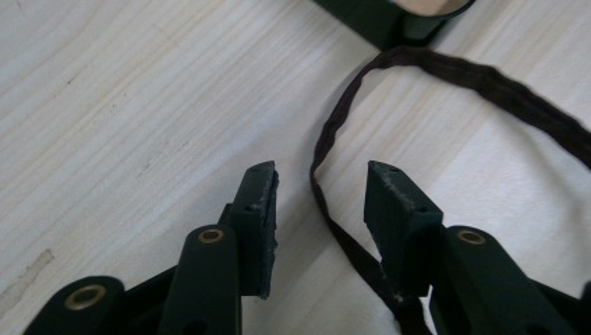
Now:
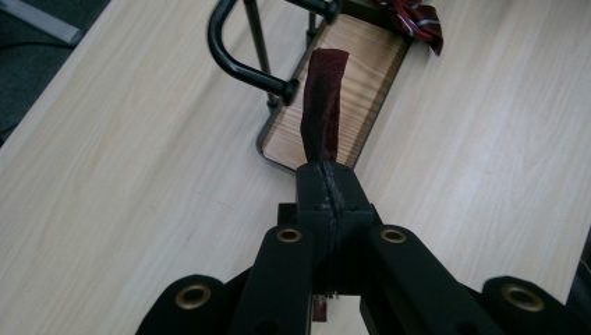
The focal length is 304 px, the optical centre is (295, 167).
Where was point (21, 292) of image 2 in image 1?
out of view
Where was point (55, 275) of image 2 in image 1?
out of view
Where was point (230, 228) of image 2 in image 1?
[161, 81]
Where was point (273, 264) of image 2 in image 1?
on the gripper
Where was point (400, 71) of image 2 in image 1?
out of view
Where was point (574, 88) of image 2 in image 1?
out of view
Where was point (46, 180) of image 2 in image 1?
out of view
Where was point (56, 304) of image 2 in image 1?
out of view
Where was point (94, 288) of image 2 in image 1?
out of view
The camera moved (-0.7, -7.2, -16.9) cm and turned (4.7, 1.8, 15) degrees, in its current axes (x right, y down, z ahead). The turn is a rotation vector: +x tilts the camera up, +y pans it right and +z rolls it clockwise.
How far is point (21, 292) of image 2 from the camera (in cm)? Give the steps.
Same point in image 1: out of view, so can't triangulate
Depth by eye ≈ 31.0 cm
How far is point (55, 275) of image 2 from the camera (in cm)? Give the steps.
Same point in image 1: out of view, so can't triangulate
Depth by eye ≈ 31.1 cm
